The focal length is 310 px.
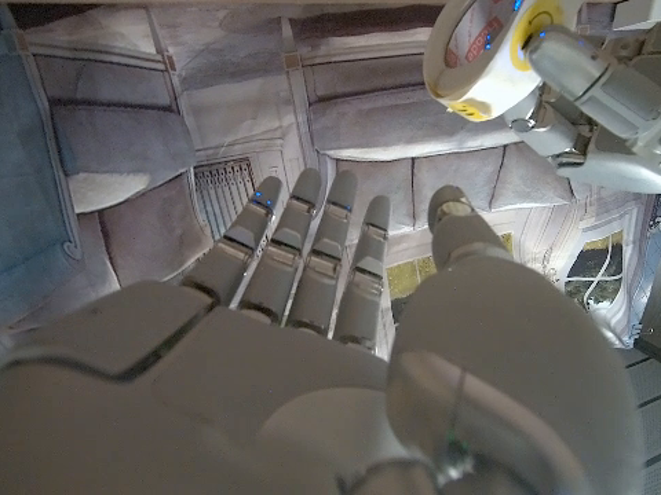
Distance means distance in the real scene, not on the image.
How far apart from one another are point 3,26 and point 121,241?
0.943 feet

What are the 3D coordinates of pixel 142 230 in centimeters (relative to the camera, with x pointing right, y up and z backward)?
(-32.4, 2.7, -54.7)

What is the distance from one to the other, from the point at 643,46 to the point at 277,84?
446 mm

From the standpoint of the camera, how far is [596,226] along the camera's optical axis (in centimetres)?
71.5

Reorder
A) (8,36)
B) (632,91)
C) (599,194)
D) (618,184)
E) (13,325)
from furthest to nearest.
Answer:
1. (599,194)
2. (13,325)
3. (8,36)
4. (618,184)
5. (632,91)

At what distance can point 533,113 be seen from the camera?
175 mm

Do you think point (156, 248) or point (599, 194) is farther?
point (599, 194)

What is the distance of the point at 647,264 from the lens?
814 mm

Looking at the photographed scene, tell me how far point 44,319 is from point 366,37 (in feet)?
2.29

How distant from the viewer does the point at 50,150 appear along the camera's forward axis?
1.544 ft

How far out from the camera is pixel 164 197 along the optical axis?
0.54 metres

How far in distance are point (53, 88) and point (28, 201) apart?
6.27 inches

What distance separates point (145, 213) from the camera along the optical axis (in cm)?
54.1

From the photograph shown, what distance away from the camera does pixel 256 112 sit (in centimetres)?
51.5

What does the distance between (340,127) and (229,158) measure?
19.8 centimetres

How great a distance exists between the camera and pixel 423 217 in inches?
25.79

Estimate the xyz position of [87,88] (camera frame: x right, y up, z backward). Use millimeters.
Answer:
(-344, 208, -459)

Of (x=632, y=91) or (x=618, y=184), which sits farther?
(x=618, y=184)

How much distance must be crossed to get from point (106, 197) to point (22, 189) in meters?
0.10

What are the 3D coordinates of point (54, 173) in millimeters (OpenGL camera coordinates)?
(-409, 100, -479)

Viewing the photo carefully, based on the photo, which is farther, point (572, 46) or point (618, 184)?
point (618, 184)

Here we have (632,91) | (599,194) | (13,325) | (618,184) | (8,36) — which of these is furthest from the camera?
(599,194)

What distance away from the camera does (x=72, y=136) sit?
471mm
